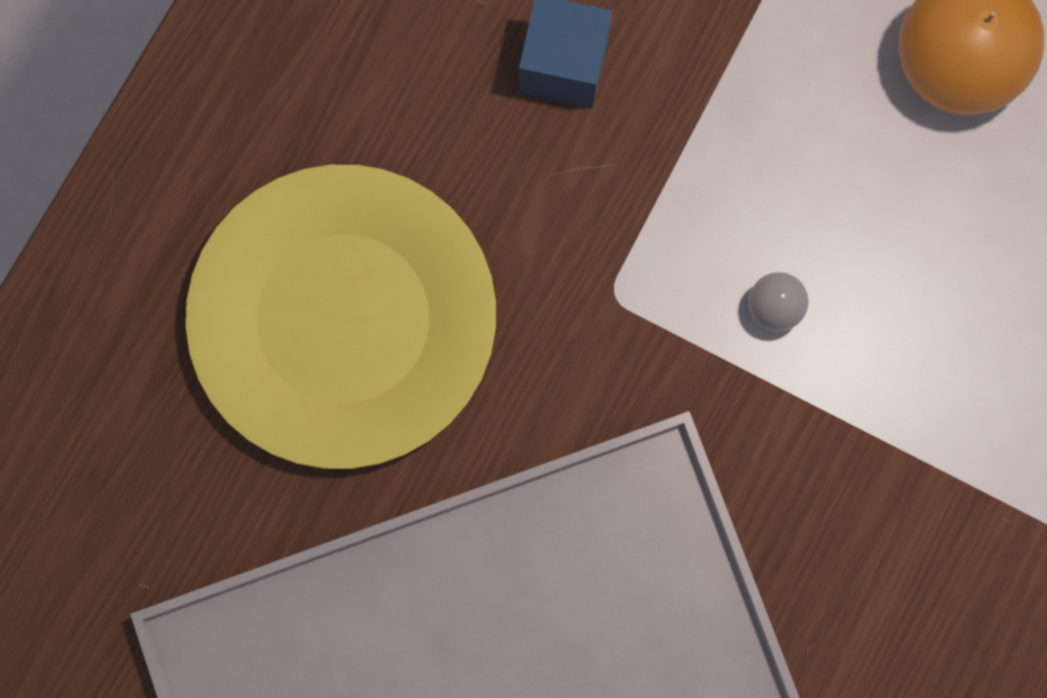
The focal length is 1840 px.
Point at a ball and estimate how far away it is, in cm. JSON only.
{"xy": [779, 302], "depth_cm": 94.4}
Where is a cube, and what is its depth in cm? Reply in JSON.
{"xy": [564, 51], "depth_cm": 95.5}
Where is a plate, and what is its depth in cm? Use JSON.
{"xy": [340, 316], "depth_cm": 96.7}
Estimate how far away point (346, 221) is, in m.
0.973
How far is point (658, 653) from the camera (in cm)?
94.0
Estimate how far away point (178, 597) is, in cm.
93.3
